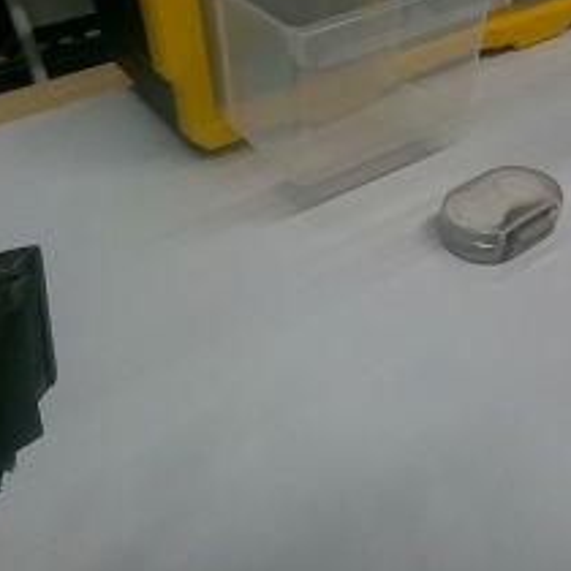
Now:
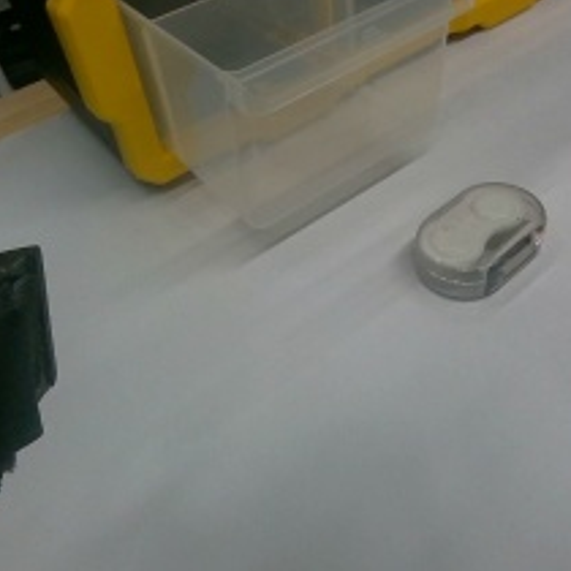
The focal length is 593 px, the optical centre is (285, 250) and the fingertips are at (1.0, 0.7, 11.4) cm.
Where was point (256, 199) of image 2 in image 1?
[299, 167]
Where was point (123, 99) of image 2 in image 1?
[188, 62]
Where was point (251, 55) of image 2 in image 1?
[312, 19]
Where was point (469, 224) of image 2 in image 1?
[491, 197]
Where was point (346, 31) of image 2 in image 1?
[397, 6]
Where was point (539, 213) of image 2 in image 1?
[557, 195]
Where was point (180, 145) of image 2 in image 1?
[234, 115]
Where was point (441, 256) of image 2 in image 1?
[465, 222]
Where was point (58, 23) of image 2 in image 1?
out of view
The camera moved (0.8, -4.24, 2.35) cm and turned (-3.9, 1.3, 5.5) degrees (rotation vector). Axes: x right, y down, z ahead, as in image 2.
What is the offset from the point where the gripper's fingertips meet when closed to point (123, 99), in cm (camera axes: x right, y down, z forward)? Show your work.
Match in image 1: (188, 62)
Lens distortion: small
Corrected for the turn = (188, 62) rotated by (3.9, -1.3, -5.5) degrees = (152, 27)
Shift in y = 27 − 99 = -72 px
Pixels from centre = 27 − 250 = -223 px
Depth = (focal length × move down − pixels from centre × move ahead) ÷ shift = (593 × (-4.24) − (-223) × 2.35) ÷ (-72) = (-2514.32 − (-524.05)) ÷ (-72) = -1990.27 ÷ (-72) = 27.6 cm
Right of the camera = (x − centre x) × depth ÷ focal length = (123 − 285) × 27.6 ÷ 593 = -7.5 cm
Down from the camera = (y − centre y) × depth ÷ focal length = (99 − 250) × 27.6 ÷ 593 = -7.0 cm
From the fingertips = (right, down, depth) − fingertips = (-7.5, -7.0, 27.6) − (1.0, 0.7, 11.4) = (-8.5, -7.7, 16.2) cm
Is that point where the fingertips would close? no
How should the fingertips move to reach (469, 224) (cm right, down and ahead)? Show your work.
Match in image 1: (491, 197)
Lens distortion: small
Corrected for the turn = (491, 197) rotated by (3.9, -1.3, -5.5) degrees = (470, 138)
Shift in y = 138 − 224 = -86 px
Pixels from centre = 138 − 250 = -112 px
Depth = (focal length × move down − pixels from centre × move ahead) ÷ shift = (593 × (-4.24) − (-112) × 2.35) ÷ (-86) = (-2514.32 − (-263.2)) ÷ (-86) = -2251.12 ÷ (-86) = 26.2 cm
Right of the camera = (x − centre x) × depth ÷ focal length = (469 − 285) × 26.2 ÷ 593 = 8.1 cm
Down from the camera = (y − centre y) × depth ÷ focal length = (224 − 250) × 26.2 ÷ 593 = -1.1 cm
From the fingertips = (right, down, depth) − fingertips = (8.1, -1.1, 26.2) − (1.0, 0.7, 11.4) = (7.1, -1.8, 14.8) cm
Is that point where the fingertips would close? no
